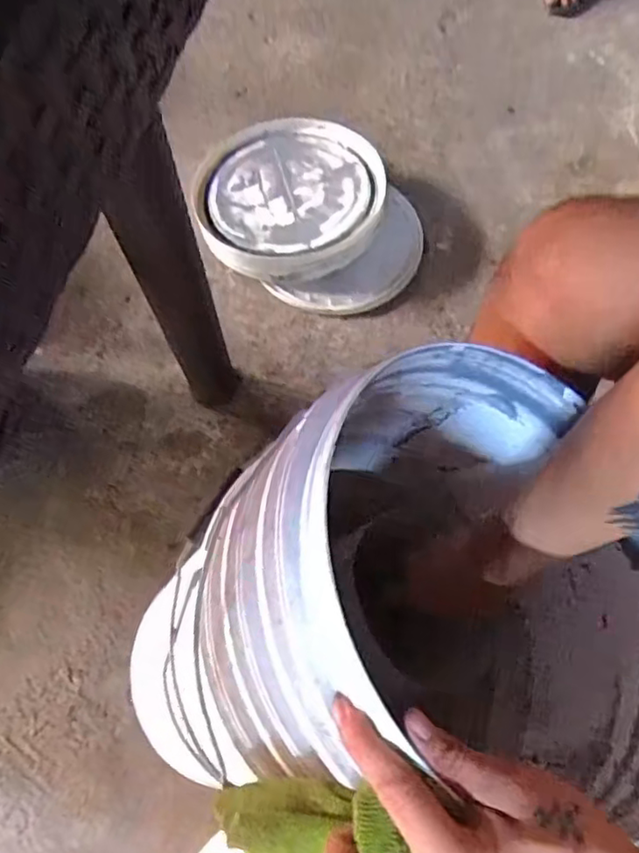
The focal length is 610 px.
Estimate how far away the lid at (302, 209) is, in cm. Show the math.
Edges: (192, 195), (387, 195)
Actual span ≈ 33.6 cm
Span in pixels = 387 - 192 = 195 px
Depth = focal length × actual span / span in pixels = 610 × 33.6 / 195 = 105.1 cm
